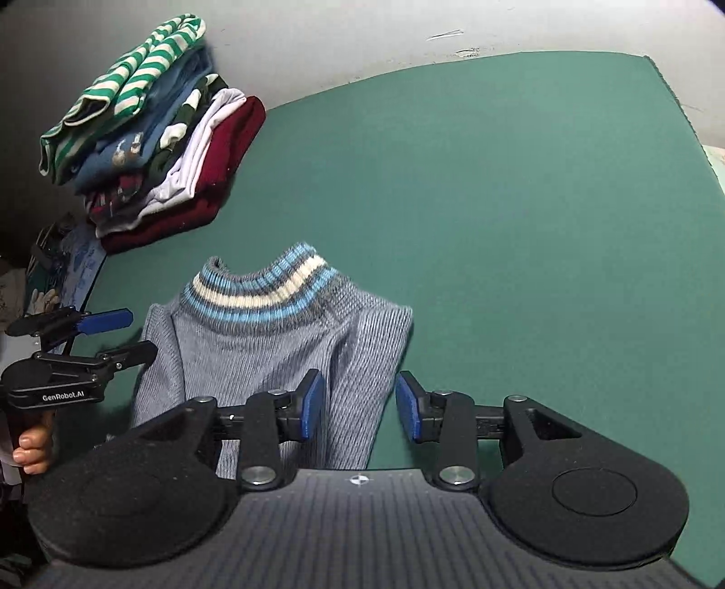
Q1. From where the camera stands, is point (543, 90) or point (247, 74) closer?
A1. point (543, 90)

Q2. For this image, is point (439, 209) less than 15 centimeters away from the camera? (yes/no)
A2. No.

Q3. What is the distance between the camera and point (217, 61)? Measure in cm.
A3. 34.5

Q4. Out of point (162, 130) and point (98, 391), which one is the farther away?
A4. point (162, 130)

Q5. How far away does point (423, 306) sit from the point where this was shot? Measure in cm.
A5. 20.4

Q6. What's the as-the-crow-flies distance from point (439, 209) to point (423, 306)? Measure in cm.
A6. 7.5

